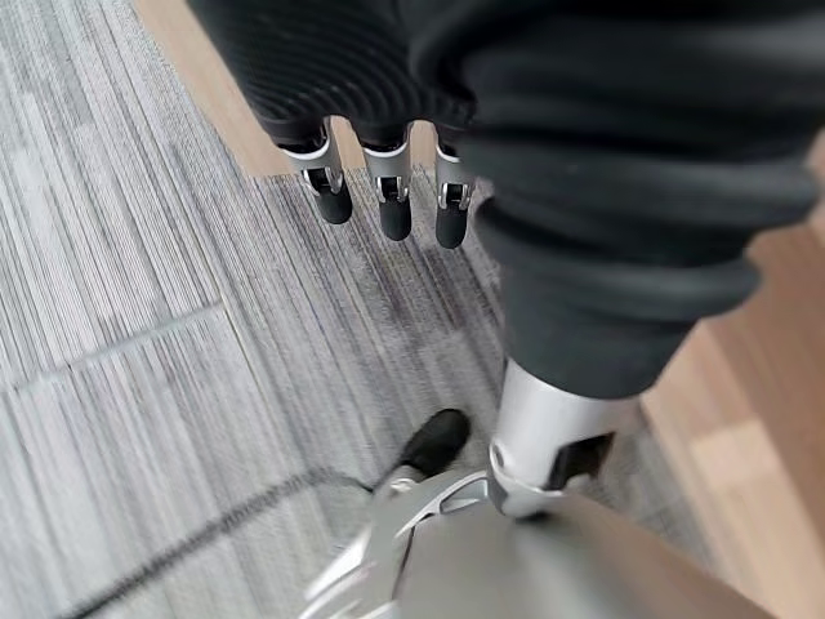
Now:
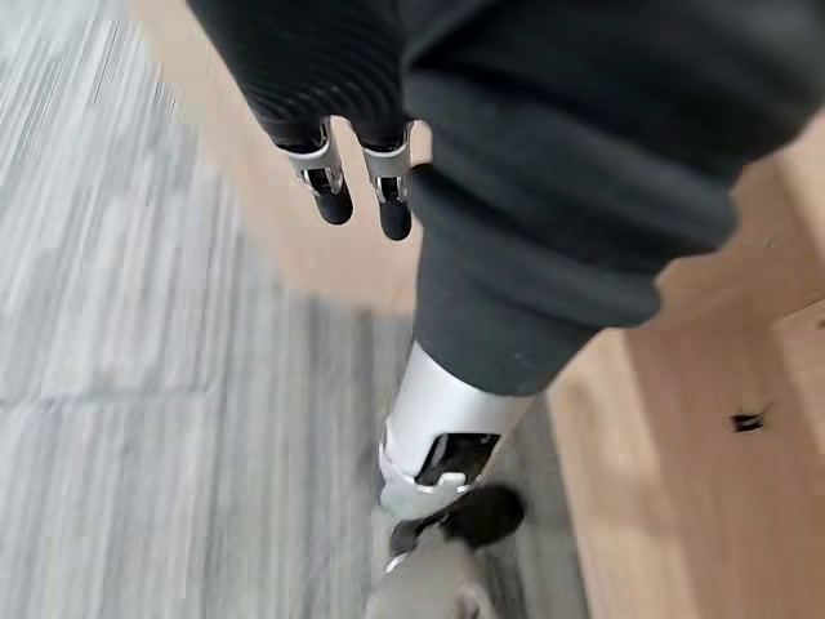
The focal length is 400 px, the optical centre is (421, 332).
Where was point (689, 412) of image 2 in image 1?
hidden
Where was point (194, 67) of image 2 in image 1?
out of view
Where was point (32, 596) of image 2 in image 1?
[150, 523]
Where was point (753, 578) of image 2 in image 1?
hidden
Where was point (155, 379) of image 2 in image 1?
[164, 309]
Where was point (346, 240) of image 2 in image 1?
hidden
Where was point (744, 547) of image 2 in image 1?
hidden
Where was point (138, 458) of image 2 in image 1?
[187, 380]
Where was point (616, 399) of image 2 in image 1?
hidden
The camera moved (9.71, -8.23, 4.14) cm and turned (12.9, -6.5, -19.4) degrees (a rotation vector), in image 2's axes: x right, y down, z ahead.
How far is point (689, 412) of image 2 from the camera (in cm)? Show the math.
In image 1: hidden, so can't triangulate
Depth ≈ 54.0 cm
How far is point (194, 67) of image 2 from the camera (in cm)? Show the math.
In image 1: out of view, so can't triangulate
Depth ≈ 29.4 cm
